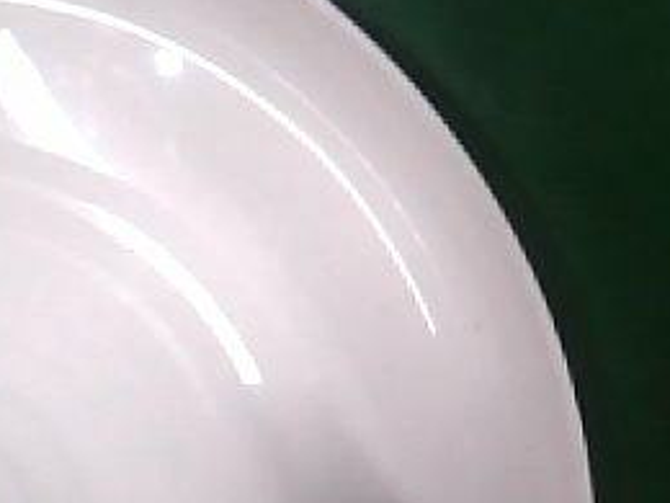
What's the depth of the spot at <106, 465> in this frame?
roughly 0.185 meters
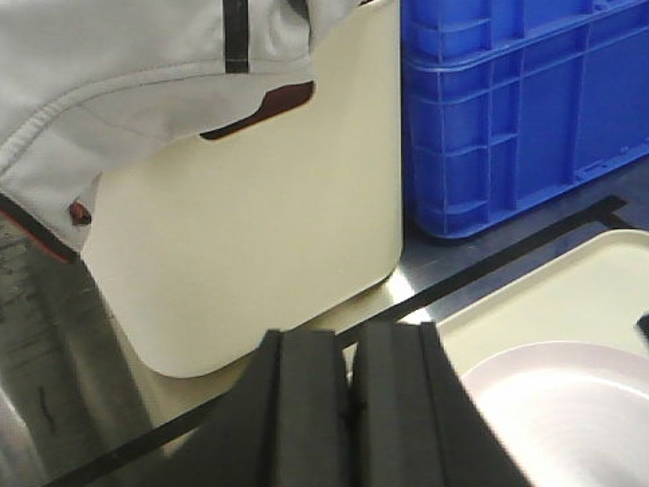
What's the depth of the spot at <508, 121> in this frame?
roughly 0.518 meters
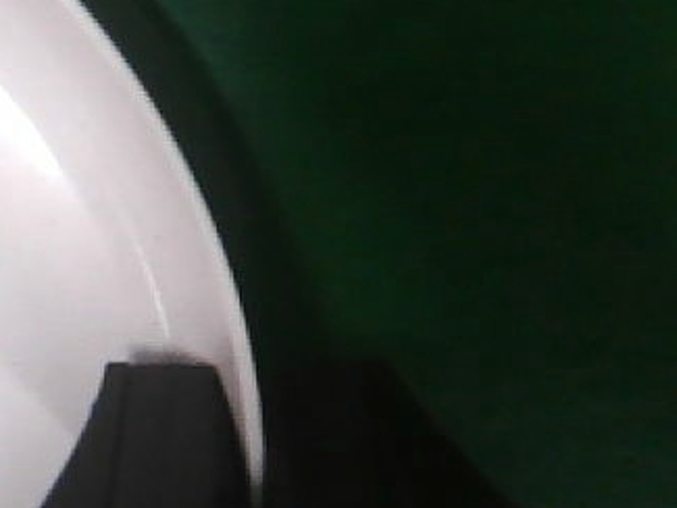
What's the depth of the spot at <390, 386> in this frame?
roughly 0.121 meters
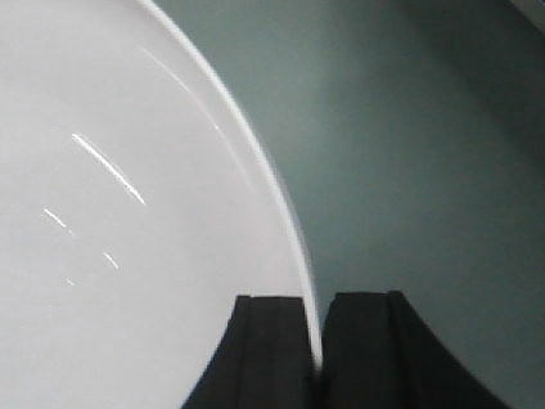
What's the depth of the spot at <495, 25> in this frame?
roughly 1.682 meters
